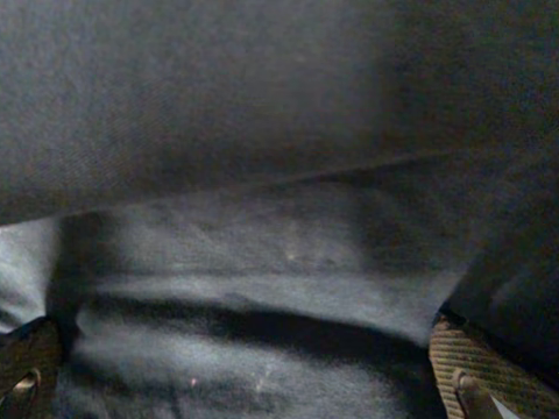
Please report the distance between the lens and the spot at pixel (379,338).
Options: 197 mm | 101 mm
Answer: 101 mm
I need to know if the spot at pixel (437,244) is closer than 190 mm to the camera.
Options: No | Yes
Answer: Yes
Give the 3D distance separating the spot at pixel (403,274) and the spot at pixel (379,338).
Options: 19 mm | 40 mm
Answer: 19 mm
